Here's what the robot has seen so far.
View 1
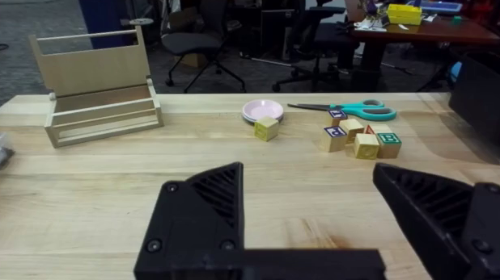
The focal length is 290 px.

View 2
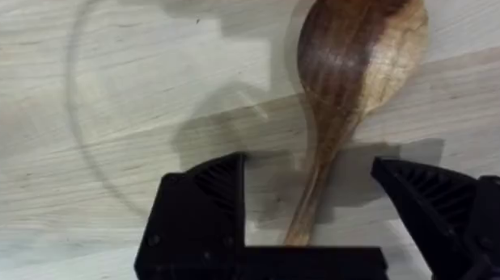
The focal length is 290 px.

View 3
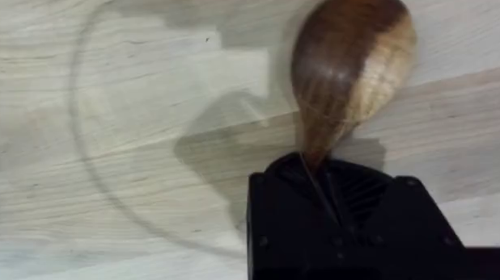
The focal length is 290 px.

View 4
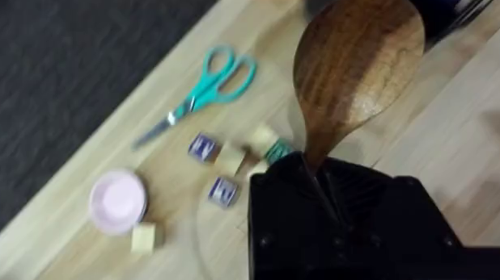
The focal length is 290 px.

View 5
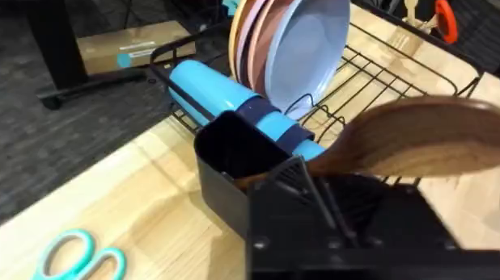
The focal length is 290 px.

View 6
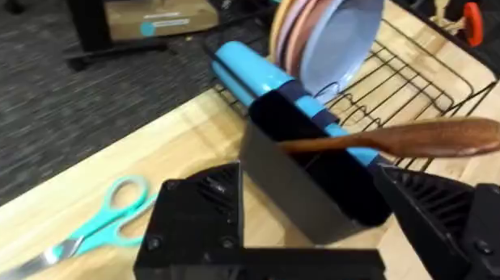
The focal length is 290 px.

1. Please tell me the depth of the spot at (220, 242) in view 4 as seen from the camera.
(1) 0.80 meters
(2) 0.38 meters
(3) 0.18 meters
2
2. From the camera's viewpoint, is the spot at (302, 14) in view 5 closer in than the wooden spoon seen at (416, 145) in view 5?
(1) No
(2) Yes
1
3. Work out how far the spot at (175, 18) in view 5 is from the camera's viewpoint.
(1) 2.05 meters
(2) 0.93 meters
1
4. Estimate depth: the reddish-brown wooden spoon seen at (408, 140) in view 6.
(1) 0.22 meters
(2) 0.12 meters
1
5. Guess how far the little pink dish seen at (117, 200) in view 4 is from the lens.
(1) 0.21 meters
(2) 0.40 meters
2
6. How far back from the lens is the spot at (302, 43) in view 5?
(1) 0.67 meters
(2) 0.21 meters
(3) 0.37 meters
3
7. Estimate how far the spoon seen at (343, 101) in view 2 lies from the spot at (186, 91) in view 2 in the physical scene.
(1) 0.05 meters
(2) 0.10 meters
2
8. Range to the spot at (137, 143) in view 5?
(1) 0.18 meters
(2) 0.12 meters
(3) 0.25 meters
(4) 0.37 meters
4
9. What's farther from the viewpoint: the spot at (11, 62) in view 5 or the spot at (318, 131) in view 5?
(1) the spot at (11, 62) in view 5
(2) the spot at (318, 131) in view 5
1
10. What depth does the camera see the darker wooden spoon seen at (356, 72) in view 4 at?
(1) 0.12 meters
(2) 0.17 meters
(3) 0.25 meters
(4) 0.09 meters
2
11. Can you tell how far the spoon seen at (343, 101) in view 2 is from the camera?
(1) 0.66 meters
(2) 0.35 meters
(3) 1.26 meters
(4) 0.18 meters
4
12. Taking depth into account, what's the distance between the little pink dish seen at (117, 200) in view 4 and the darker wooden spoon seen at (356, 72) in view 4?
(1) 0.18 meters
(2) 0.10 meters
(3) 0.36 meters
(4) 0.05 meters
3
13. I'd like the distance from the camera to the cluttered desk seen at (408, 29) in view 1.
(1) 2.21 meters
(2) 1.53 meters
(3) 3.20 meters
2
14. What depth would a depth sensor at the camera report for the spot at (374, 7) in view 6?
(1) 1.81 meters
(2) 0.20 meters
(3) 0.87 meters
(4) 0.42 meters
4
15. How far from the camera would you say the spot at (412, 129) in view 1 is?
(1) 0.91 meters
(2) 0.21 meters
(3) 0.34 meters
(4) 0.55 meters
4
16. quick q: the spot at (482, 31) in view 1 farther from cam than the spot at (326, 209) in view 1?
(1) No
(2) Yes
2
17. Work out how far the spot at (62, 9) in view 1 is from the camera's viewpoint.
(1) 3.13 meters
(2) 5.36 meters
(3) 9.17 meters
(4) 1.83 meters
2
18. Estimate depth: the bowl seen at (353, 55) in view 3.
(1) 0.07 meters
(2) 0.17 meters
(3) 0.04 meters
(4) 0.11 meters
2
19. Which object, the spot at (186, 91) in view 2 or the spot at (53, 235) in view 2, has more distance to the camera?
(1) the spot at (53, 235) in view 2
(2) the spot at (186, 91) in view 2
1
